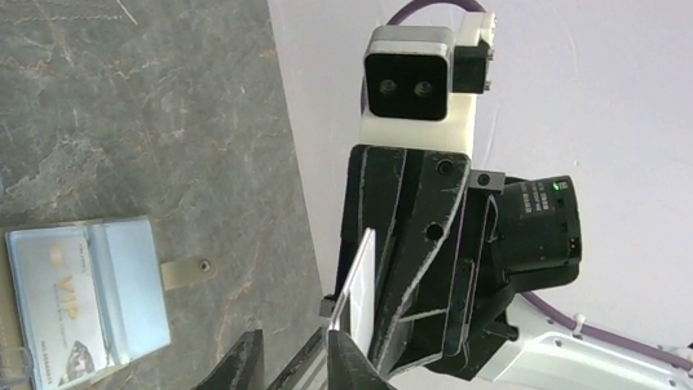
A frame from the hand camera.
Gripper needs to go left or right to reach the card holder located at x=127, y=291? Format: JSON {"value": "left"}
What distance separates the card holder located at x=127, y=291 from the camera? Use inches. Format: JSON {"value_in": 15.2}
